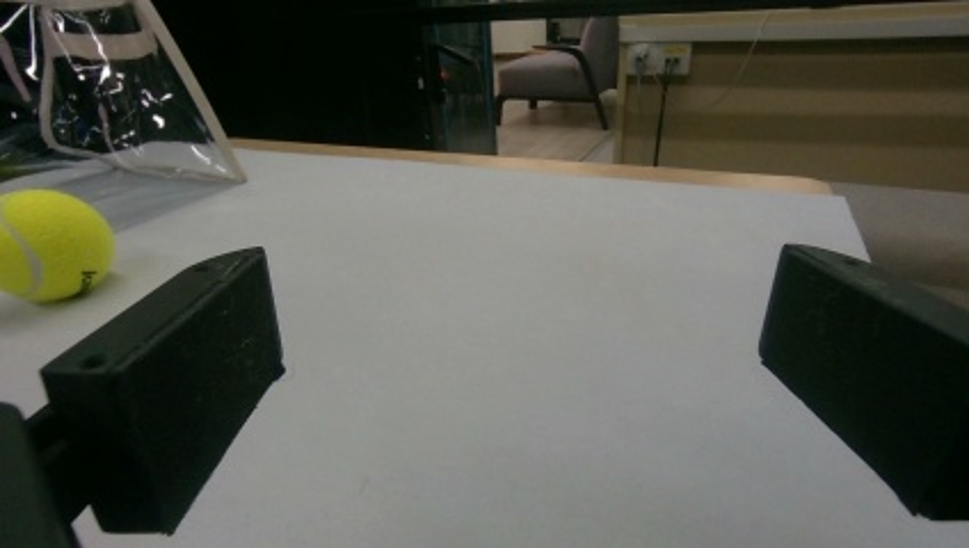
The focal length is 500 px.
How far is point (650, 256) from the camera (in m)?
0.30
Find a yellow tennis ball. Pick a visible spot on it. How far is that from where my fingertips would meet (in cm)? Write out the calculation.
Where the fingertips would meet: pixel (523, 302), depth ≈ 11.2 cm
Yellow tennis ball: pixel (55, 231), depth ≈ 27.8 cm
Forward = object depth - fingertip depth = 27.8 - 11.2 = 16.6 cm
Right of the fingertips ≈ -25.0 cm
Down from the fingertips ≈ -3.0 cm
Distance = √(forward² + right² + down²) = √(16.6² + (-25.0)² + (-3.0)²) = 30.2 cm
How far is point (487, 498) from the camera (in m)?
0.17
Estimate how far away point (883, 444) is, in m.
0.07
